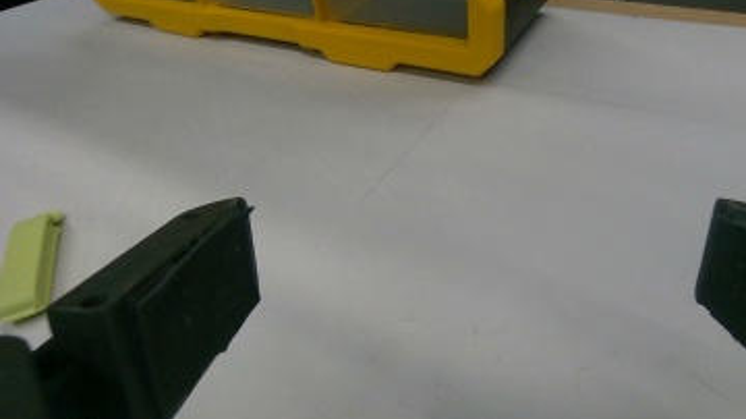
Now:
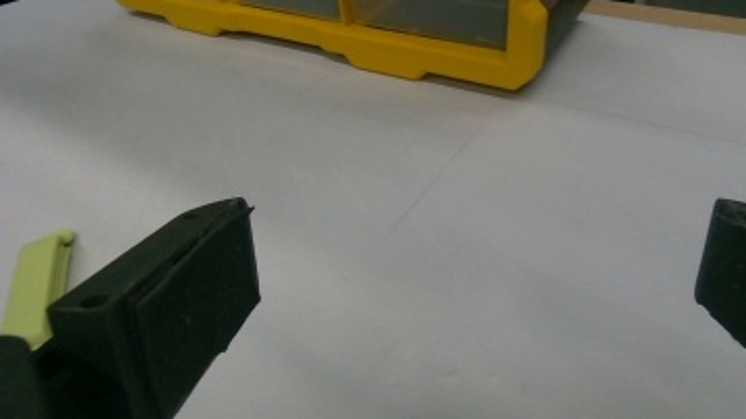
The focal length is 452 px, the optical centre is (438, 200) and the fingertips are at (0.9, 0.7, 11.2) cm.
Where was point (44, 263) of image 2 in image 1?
[34, 240]
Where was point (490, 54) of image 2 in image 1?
[454, 44]
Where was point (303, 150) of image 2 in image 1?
[279, 136]
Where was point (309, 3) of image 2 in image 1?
[286, 3]
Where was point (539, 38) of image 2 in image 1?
[498, 26]
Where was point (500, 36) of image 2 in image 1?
[463, 26]
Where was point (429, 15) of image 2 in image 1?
[400, 10]
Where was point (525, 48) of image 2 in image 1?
[485, 36]
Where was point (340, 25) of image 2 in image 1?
[315, 22]
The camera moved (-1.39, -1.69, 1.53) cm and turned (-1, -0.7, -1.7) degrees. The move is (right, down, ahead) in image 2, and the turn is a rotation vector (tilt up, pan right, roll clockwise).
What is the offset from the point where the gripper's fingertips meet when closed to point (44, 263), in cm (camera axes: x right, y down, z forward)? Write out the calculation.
In image 1: (34, 240)
Lens distortion: small
Without the rotation = (34, 240) rotated by (1, 0.7, 1.7) degrees = (43, 220)
Shift in y = 220 - 263 = -43 px
Pixels from centre = 220 - 200 = 20 px
Depth = (focal length · move down - pixels from centre · move ahead) / shift = (452 · (-1.69) - 20 · 1.53) / (-43) = (-763.88 - 30.6) / (-43) = -794.48 / (-43) = 18.5 cm
Right of the camera ≈ -16.3 cm
Down from the camera ≈ 2.6 cm
Offset = (right, down, depth) - fingertips = (-16.3, 2.6, 18.5) - (0.9, 0.7, 11.2) = (-17.2, 1.9, 7.3) cm
Between the fingers? no
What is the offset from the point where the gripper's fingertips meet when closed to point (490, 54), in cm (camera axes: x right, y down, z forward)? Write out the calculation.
In image 1: (454, 44)
Lens distortion: small
Without the rotation = (454, 44) rotated by (1, 0.7, 1.7) degrees = (464, 36)
Shift in x = 464 - 490 = -26 px
Pixels from centre = 464 - 438 = 26 px
Depth = (focal length · move right - pixels from centre · move ahead) / shift = (452 · (-1.39) - 26 · 1.53) / (-26) = (-628.28 - 39.78) / (-26) = -668.06 / (-26) = 25.7 cm
Right of the camera = (x - centre x) · depth / focal length = (490 - 438) · 25.7 / 452 = 3.0 cm
Down from the camera = (y - centre y) · depth / focal length = (54 - 200) · 25.7 / 452 = -8.3 cm
Offset = (right, down, depth) - fingertips = (3.0, -8.3, 25.7) - (0.9, 0.7, 11.2) = (2.1, -9.0, 14.5) cm
Between the fingers? no
